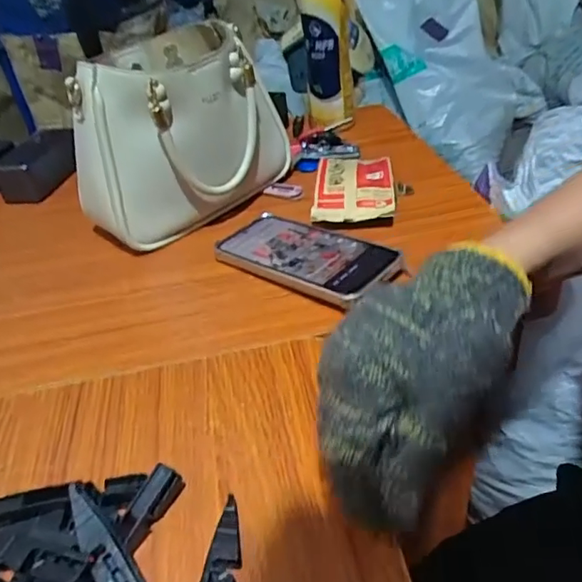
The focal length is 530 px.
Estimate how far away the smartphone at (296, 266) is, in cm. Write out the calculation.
Edge pixels: (232, 234), (387, 281)
Real span parallel to the image plane ≈ 14.7 cm
Span in the image = √((387 − 232)² + (281 − 234)²) = 162 px
Distance from the camera = focal length × real span ÷ span in the image = 530 × 14.7 ÷ 162 = 48.1 cm
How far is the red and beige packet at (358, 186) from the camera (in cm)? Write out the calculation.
Edge pixels: (314, 189), (395, 189)
Real span parallel to the image plane ≈ 8.8 cm
Span in the image = 395 − 314 = 81 px
Distance from the camera = focal length × real span ÷ span in the image = 530 × 8.8 ÷ 81 = 57.6 cm
